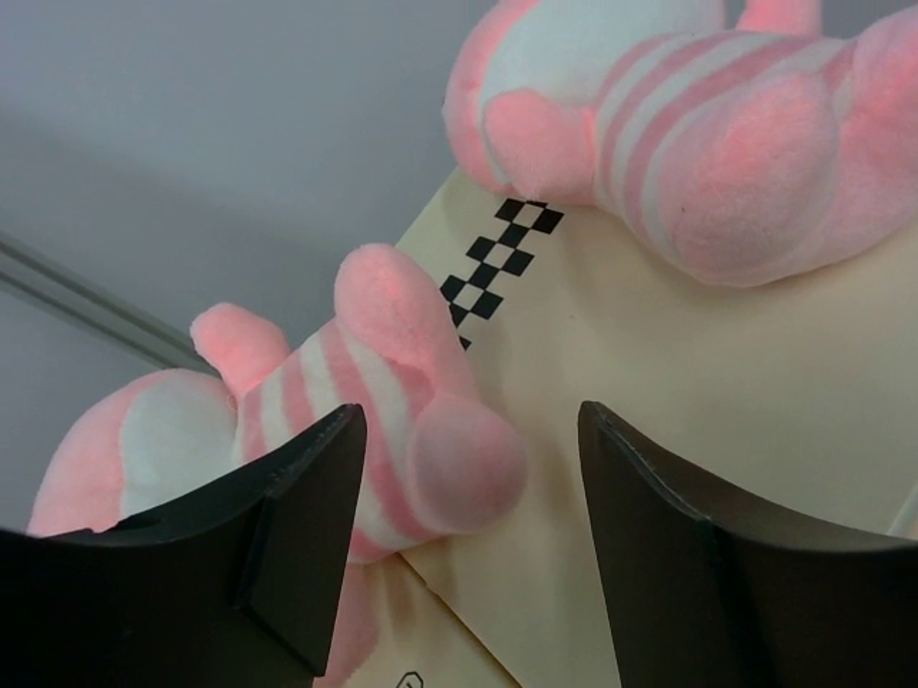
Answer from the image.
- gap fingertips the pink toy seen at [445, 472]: 2.5 cm
